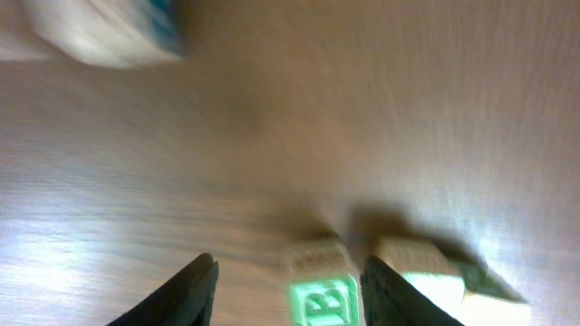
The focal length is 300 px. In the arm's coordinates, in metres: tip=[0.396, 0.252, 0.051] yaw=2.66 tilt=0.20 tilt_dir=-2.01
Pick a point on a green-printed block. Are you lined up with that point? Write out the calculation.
Green-printed block: at (323, 298)
Spot straight below the gripper: (288, 205)
Gap right in the image: about 0.015 m
Gap up in the image: about -0.031 m
Image right, in the arm's axes = (cos(yaw), sin(yaw)) = (cos(2.66), sin(2.66)) = (-0.886, 0.463)
Image up, in the arm's axes = (-sin(yaw), cos(yaw)) = (-0.463, -0.886)
Move = gap right * image right + gap up * image up = 0.015 * (-0.886, 0.463) + (-0.031) * (-0.463, -0.886) = (0.001, 0.034) m
New position = tip + move = (0.396, 0.252) + (0.001, 0.034) = (0.397, 0.286) m
Length of the move = sqrt(0.001^2 + 0.034^2) = 0.034 m
Lined up (within 0.02 m)? 0.034 >= 0.02, so no
